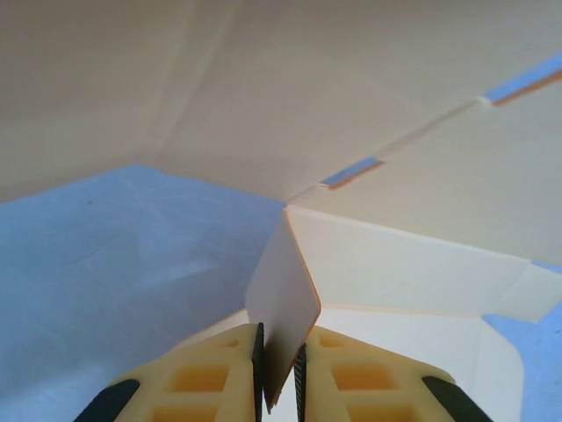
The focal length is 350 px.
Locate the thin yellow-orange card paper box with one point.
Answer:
(395, 98)

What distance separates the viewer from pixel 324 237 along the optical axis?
0.416 ft

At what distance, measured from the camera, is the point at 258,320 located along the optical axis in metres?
0.107

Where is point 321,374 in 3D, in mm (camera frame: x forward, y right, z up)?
(63, 8, -30)

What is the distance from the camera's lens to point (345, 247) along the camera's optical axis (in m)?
0.134

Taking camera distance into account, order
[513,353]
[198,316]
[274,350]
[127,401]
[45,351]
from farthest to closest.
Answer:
[513,353]
[198,316]
[45,351]
[274,350]
[127,401]

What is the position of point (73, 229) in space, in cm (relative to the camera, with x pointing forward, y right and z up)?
(12.0, -7.1, -0.6)

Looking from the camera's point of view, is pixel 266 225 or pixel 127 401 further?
pixel 266 225

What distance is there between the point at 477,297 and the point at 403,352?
0.053m

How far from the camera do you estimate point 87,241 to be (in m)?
0.122

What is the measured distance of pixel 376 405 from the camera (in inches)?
2.19

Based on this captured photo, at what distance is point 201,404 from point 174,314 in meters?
0.081

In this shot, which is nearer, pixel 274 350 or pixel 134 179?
pixel 274 350

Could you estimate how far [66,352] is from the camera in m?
0.115

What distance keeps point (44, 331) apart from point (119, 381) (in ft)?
0.232

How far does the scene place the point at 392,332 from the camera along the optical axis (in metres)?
0.172

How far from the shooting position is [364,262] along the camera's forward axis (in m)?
0.143
